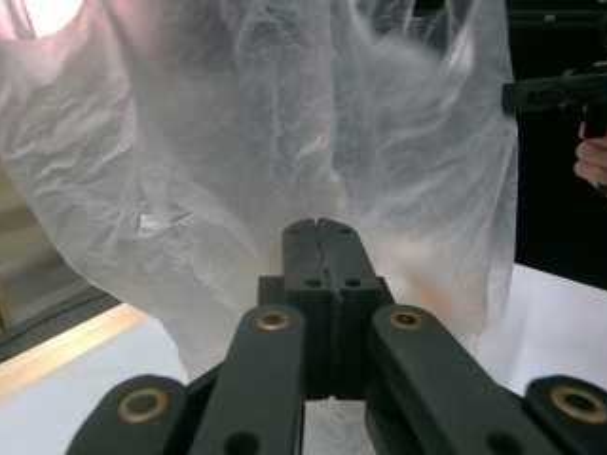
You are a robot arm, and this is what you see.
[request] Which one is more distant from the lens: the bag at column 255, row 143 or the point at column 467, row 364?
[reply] That's the bag at column 255, row 143.
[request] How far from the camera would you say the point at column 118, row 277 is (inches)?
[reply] Depth: 6.1 in.
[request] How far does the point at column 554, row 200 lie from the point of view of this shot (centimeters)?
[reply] Roughly 106.9 cm.
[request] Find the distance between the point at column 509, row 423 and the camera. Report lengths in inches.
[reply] 2.0 in.
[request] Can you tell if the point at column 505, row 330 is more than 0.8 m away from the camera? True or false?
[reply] False
